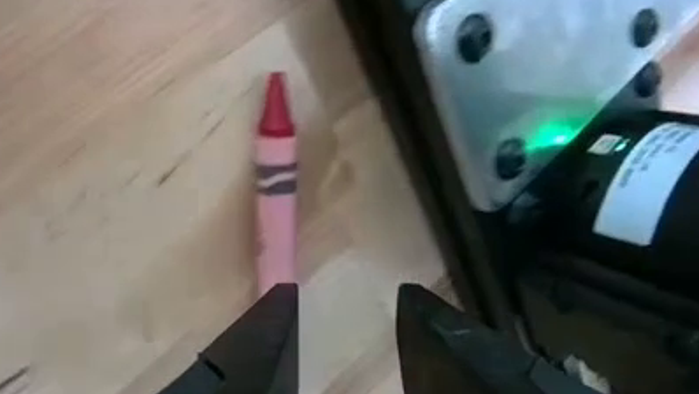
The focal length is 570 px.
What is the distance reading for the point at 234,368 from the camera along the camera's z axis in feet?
0.230

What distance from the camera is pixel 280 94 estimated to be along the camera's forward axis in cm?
11.8

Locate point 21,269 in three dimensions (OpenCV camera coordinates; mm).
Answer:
(-59, 13, 98)

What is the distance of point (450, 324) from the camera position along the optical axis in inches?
3.50

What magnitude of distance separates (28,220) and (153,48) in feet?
0.124

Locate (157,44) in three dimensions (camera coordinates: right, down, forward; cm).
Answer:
(-3.5, -2.7, 10.2)

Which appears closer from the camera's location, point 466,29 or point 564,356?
point 466,29

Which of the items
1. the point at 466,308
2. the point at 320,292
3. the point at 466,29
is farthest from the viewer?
the point at 466,308

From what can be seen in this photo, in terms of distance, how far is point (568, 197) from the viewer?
14.0 cm

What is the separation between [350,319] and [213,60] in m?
0.076

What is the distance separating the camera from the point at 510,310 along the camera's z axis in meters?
0.156

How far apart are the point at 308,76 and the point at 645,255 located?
8.0 centimetres

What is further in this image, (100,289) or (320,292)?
(320,292)

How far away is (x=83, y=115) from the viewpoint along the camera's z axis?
0.098 m

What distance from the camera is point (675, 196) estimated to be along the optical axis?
123 millimetres

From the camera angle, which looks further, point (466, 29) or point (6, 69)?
point (466, 29)

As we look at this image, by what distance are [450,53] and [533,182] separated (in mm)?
46

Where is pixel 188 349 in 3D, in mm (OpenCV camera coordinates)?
(-36, 34, 123)

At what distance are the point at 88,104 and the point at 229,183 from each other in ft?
0.105

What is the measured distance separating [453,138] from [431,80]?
14mm

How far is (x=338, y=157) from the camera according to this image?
5.24 inches

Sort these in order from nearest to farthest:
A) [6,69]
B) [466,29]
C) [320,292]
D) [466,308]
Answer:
1. [6,69]
2. [466,29]
3. [320,292]
4. [466,308]

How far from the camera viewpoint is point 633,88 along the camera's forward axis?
146 mm
